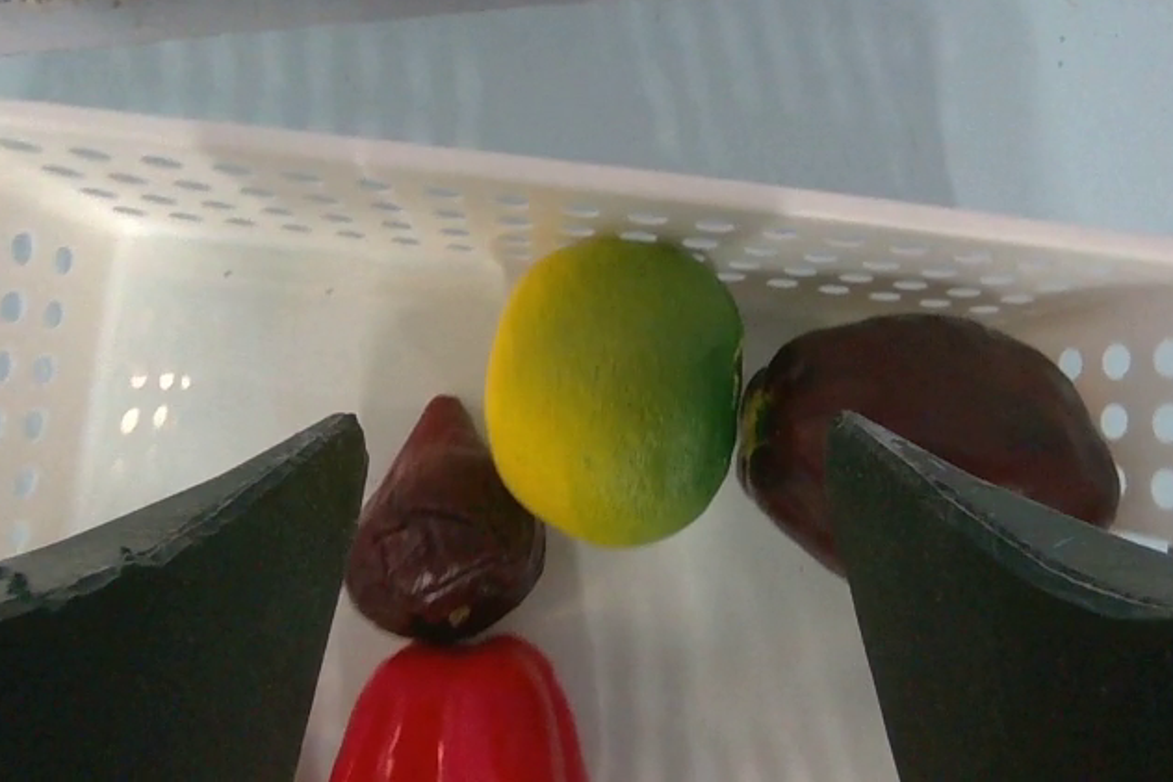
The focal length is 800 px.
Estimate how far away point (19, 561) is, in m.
0.08
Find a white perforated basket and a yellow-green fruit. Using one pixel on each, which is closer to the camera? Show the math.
White perforated basket: pixel (110, 288), depth ≈ 23.0 cm
Yellow-green fruit: pixel (613, 377), depth ≈ 17.3 cm
Comparison: 17.3 < 23.0
Closer to the camera: yellow-green fruit
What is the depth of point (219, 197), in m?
0.20
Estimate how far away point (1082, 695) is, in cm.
7.1
